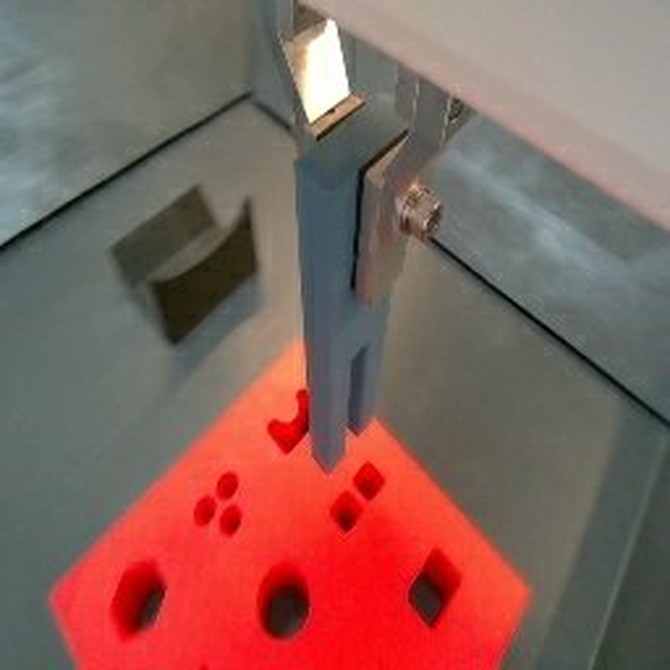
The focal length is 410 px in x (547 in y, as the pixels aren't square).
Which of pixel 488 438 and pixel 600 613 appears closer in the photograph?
pixel 600 613

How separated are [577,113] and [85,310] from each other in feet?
1.589

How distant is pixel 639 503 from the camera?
1.167ft

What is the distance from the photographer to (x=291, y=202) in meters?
0.530

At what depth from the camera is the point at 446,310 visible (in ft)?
1.486

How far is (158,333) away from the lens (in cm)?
43.0

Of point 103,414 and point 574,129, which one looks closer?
point 574,129

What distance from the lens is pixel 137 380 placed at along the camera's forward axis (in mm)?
403

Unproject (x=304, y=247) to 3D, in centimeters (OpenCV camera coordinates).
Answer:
(-0.7, -2.2, 13.6)

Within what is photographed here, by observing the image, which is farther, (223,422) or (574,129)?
(223,422)

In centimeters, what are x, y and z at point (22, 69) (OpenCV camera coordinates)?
(-35.1, -23.2, 46.9)

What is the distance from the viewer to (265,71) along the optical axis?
2.023ft

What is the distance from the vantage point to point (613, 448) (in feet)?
1.244

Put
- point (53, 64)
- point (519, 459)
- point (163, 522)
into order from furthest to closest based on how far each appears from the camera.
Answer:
point (53, 64), point (519, 459), point (163, 522)

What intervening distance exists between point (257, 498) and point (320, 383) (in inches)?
6.03

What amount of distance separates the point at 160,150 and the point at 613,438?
0.606 metres

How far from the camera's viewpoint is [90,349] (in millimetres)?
418

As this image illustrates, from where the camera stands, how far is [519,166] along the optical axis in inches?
17.66

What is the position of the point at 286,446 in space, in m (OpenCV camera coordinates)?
(-0.034, 0.069, 0.347)

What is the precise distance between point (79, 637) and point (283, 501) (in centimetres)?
14.2

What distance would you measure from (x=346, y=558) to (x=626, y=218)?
0.366 meters

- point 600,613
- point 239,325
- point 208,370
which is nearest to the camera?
point 600,613

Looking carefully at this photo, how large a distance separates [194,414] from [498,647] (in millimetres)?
283
